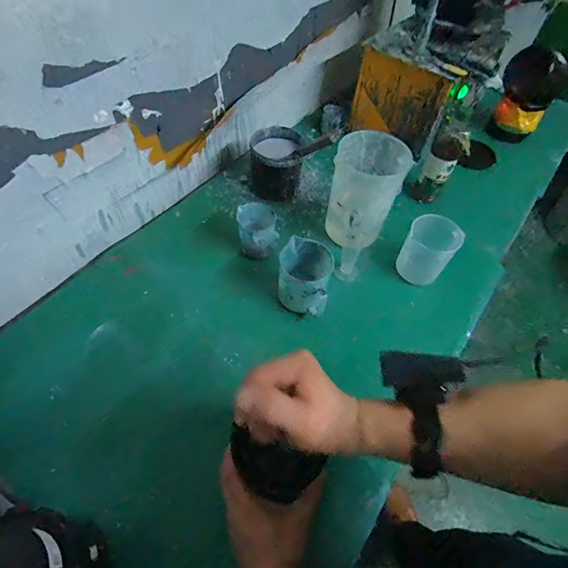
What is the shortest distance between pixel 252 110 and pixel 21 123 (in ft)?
1.703

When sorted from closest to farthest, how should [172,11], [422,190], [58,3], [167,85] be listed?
1. [58,3]
2. [172,11]
3. [167,85]
4. [422,190]

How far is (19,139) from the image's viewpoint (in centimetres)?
51.8

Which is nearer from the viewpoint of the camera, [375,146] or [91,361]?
[91,361]

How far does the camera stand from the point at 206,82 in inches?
28.94

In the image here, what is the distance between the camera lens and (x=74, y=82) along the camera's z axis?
53.6 cm

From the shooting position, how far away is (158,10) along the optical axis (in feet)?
1.903

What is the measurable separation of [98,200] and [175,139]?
19.9 centimetres

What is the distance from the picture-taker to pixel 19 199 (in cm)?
56.7

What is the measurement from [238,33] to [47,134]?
1.411 ft

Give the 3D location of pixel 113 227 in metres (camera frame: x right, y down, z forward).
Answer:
(-0.354, -0.116, 0.744)

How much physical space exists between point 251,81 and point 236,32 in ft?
0.376

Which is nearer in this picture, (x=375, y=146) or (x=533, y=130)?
(x=375, y=146)

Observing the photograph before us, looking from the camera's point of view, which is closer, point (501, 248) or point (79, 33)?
point (79, 33)

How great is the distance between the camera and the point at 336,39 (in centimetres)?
100.1

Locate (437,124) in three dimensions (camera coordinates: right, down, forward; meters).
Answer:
(0.371, -0.385, 0.865)

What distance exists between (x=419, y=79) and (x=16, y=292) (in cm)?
95.8

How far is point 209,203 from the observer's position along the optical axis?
813 mm

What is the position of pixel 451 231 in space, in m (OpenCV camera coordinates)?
(0.319, -0.100, 0.682)

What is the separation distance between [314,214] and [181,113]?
35.0cm

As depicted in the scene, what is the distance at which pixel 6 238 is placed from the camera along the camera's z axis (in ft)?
1.942

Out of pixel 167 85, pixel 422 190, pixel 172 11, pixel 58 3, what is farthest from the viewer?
pixel 422 190

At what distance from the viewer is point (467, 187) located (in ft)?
2.969
